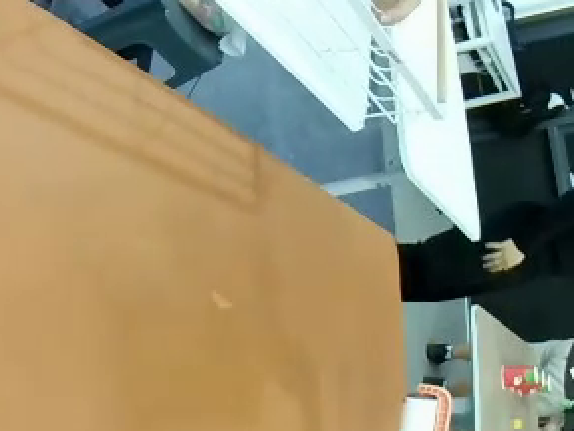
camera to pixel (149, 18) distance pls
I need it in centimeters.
approx. 151.6 cm
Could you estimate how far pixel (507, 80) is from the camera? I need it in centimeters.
approx. 339.9 cm
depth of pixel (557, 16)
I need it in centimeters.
approx. 393.6 cm
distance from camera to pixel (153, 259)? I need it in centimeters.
approx. 67.8 cm
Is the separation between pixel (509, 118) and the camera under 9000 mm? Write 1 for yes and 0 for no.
1
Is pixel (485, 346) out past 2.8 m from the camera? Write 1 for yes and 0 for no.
0
